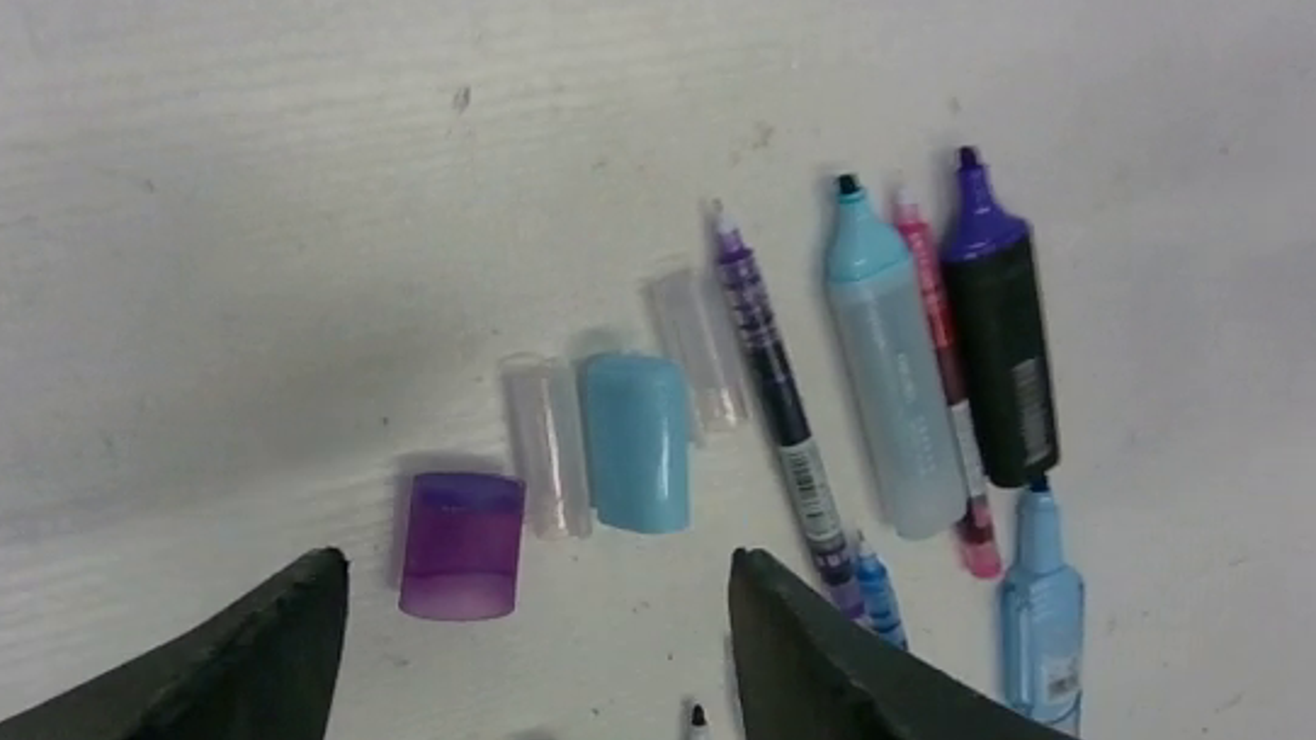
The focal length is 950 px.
camera to the purple cap at (467, 518) distance pls
Use a full sentence. The scene depth at the purple cap at (467, 518) is 20.7 cm.
camera to the light-blue cap at (632, 396) distance pls
Use a full sentence. The scene depth at the light-blue cap at (632, 396) is 21.2 cm.
camera to the purple-and-black marker at (741, 282) distance pls
Use a full sentence. The scene depth at the purple-and-black marker at (741, 282) is 22.7 cm.
What's the overall length of the light-blue cap at (632, 396)? Use a full sentence. The estimated length of the light-blue cap at (632, 396) is 4.0 cm.
I'd like to know the width of the purple cap at (467, 518). Use a full sentence. The real width of the purple cap at (467, 518) is roughly 2.5 cm.
